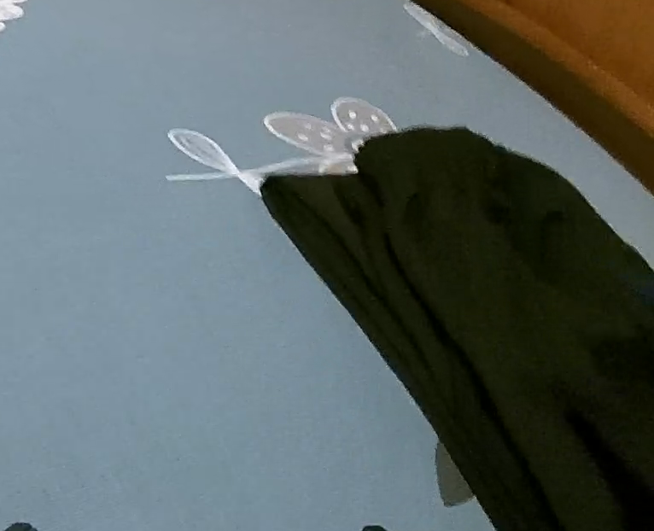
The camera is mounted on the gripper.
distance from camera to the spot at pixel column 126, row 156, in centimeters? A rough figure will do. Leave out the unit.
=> 36
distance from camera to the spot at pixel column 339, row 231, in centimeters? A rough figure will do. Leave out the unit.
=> 33
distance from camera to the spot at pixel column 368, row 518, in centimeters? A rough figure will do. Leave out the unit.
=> 23
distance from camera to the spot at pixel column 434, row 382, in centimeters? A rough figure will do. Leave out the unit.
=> 28
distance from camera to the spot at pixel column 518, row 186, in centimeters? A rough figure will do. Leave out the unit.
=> 38
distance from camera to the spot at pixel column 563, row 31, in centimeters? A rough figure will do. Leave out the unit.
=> 65
